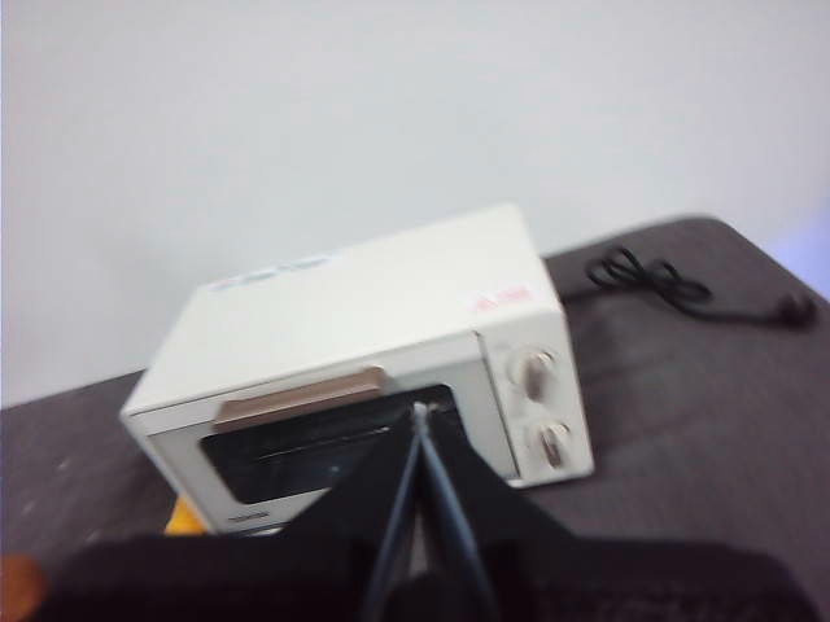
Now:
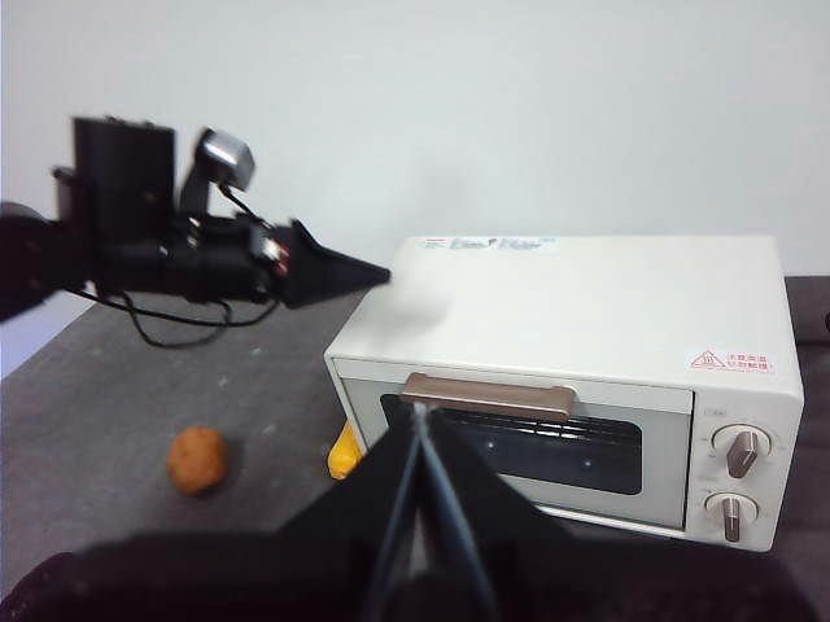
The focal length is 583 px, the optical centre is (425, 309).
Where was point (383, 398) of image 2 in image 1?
[203, 444]
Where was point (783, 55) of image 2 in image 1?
[492, 66]
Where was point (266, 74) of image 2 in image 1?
[11, 167]
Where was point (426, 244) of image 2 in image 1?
[218, 288]
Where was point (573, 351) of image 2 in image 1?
[372, 333]
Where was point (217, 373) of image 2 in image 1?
[19, 501]
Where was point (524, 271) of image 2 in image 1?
[318, 284]
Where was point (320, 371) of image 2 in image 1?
[138, 457]
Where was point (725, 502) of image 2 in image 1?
[540, 432]
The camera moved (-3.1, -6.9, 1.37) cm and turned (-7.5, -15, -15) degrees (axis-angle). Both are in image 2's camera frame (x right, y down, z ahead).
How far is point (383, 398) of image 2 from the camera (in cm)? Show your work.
Match in image 1: (203, 444)
Lens distortion: small
Corrected for the turn = (203, 444) rotated by (7.5, 15, 15) degrees = (351, 322)
Shift in y = 322 - 398 = -76 px
Pixels from centre = 322 - 309 = 13 px
Depth = (focal length * move down - pixels from centre * move ahead) / shift = (583 * (-6.9) - 13 * 1.37) / (-76) = (-4022.7 - 17.81) / (-76) = -4040.51 / (-76) = 53.2 cm
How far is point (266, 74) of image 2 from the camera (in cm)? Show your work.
Match in image 1: (11, 167)
Lens distortion: small
Corrected for the turn = (11, 167) rotated by (7.5, 15, 15) degrees = (247, 30)
Shift in y = 30 - 74 = -44 px
Pixels from centre = 30 - 309 = -279 px
Depth = (focal length * move down - pixels from centre * move ahead) / shift = (583 * (-6.9) - (-279) * 1.37) / (-44) = (-4022.7 - (-382.23)) / (-44) = -3640.47 / (-44) = 82.7 cm
